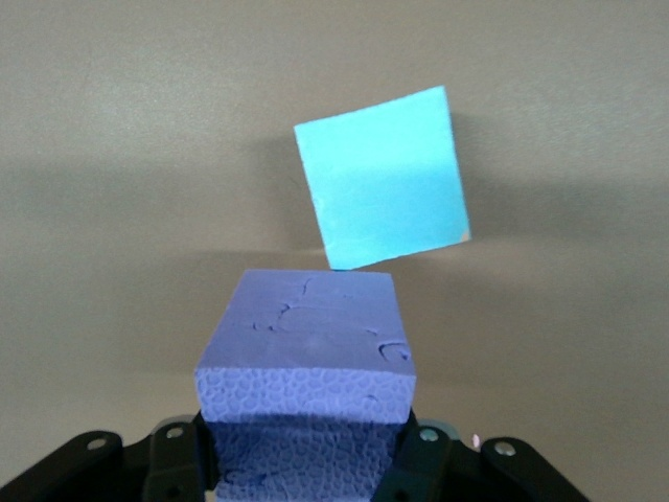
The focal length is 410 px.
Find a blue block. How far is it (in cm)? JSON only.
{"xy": [379, 162], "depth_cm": 15.7}
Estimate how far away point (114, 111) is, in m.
0.21
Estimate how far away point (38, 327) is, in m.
0.24
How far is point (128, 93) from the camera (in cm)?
20.8
